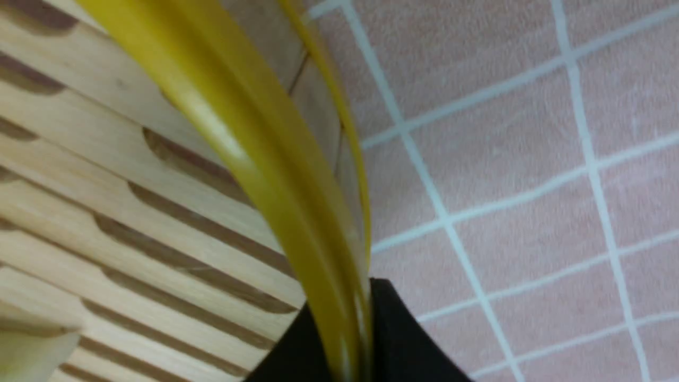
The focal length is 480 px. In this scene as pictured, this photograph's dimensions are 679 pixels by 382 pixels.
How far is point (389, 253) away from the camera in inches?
6.09

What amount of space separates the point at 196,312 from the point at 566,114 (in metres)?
0.11

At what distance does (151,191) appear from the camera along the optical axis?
107mm

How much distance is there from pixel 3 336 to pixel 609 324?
0.20 metres

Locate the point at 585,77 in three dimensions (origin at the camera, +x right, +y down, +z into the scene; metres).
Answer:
(0.063, -0.031, 0.125)

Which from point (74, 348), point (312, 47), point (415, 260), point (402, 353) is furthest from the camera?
point (415, 260)

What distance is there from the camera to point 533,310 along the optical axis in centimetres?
17.1

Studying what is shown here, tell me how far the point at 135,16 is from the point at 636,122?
132 millimetres

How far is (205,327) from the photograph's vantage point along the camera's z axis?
126 mm

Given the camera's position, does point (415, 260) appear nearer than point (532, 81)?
No

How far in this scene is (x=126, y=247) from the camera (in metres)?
0.12

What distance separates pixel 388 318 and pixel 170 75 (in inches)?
2.44

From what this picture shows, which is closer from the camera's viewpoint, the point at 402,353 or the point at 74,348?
the point at 402,353

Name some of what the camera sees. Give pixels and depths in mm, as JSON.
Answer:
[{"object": "yellow-rimmed round bamboo steamer", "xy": [212, 223], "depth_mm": 110}]

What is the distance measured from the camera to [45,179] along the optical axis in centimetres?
10.6

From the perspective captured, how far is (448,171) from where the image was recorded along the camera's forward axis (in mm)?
139

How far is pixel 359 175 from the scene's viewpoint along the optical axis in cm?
12.9

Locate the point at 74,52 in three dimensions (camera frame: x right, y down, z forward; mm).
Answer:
(-50, -27, 90)
